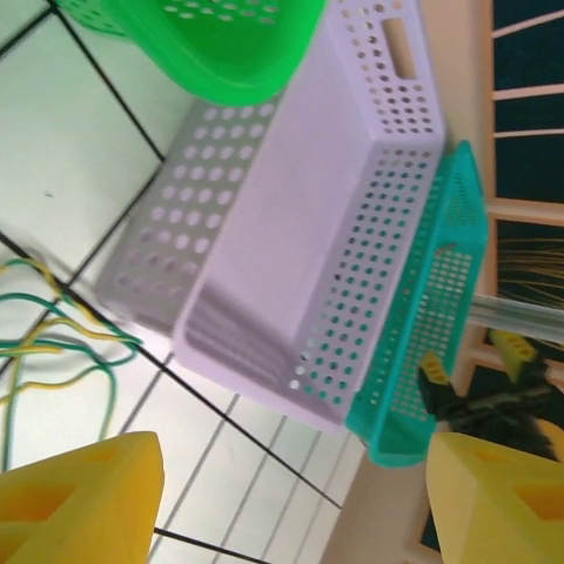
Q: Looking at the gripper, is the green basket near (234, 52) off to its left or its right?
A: left
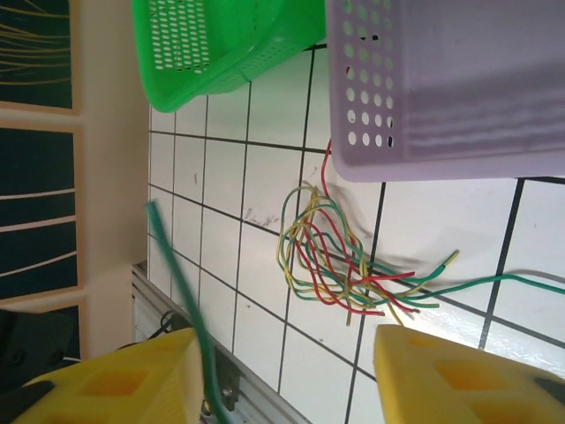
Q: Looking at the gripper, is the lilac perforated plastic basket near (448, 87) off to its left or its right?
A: right
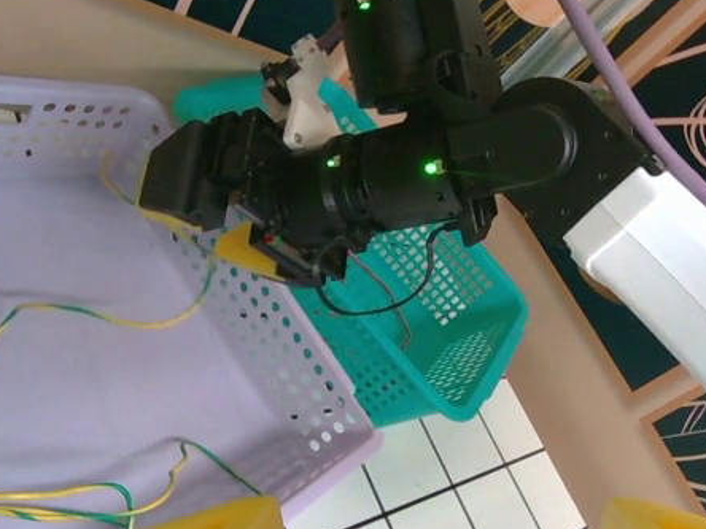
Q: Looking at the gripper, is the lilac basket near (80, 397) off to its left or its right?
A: left
